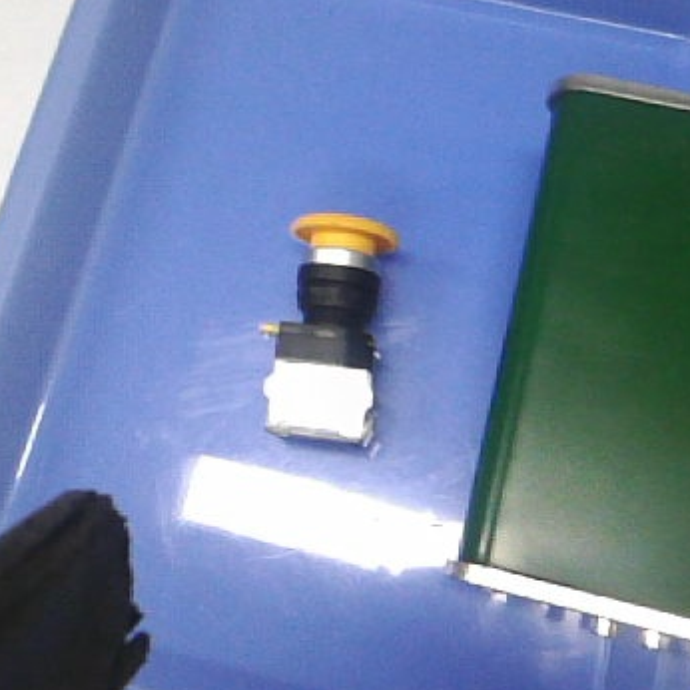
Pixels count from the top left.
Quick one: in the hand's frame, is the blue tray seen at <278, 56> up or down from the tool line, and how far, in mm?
up by 36 millimeters
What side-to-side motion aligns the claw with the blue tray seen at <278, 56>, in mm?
left by 54 millimeters
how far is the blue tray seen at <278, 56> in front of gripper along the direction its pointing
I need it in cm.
~30.0 centimeters
